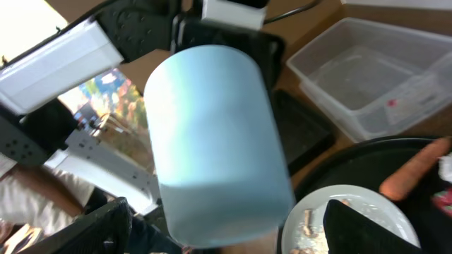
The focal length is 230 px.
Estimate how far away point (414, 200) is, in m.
0.33
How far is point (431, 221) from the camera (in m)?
0.31
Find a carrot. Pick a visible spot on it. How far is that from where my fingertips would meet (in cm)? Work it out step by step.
Where the fingertips would meet: pixel (223, 210), depth ≈ 9.5 cm
Carrot: pixel (399, 183), depth ≈ 33.4 cm
Ahead = object depth − fingertip depth = 33.4 − 9.5 = 23.9 cm
Right of the fingertips ≈ 25.8 cm
Down from the fingertips ≈ 5.0 cm
Distance = √(ahead² + right² + down²) = √(23.9² + 25.8² + 5.0²) = 35.5 cm
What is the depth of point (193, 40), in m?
0.18
